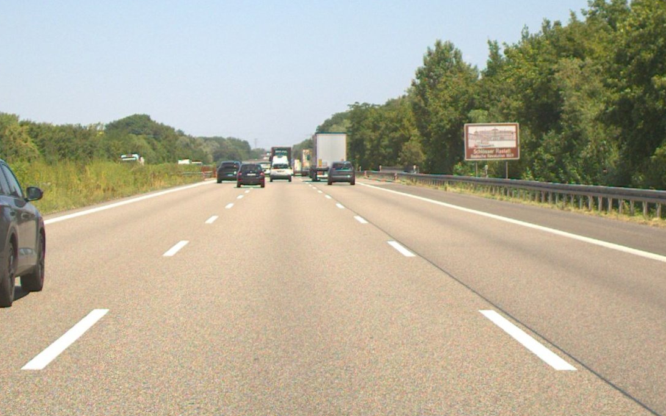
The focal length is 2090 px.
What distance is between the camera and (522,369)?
1496 centimetres

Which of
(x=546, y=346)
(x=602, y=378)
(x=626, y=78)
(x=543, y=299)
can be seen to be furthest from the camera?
(x=626, y=78)

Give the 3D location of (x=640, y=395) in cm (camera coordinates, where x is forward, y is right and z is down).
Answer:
(1340, 196, 119)

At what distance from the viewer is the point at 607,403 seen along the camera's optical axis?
42.7ft

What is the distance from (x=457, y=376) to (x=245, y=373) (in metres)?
1.50

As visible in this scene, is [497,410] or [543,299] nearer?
[497,410]

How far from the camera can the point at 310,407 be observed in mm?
12639

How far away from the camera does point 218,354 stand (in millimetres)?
16001

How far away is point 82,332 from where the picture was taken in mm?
17641

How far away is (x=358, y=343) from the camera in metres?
17.0

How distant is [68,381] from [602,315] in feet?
24.6

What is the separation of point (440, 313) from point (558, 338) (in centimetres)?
288

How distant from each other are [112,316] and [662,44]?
172 feet

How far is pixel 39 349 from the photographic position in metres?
16.5

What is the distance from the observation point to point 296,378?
14.3 m

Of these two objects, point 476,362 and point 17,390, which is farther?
point 476,362

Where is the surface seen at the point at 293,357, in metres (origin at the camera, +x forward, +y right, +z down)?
(15.86, -0.30, 1.13)

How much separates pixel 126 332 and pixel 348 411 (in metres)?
5.77

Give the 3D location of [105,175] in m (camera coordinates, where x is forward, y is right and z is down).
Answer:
(74.48, -8.11, -1.13)

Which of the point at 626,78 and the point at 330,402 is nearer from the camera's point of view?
the point at 330,402

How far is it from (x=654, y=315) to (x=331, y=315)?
121 inches

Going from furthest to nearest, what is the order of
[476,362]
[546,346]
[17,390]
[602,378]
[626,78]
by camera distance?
[626,78] → [546,346] → [476,362] → [602,378] → [17,390]

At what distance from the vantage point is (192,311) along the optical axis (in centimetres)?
2040
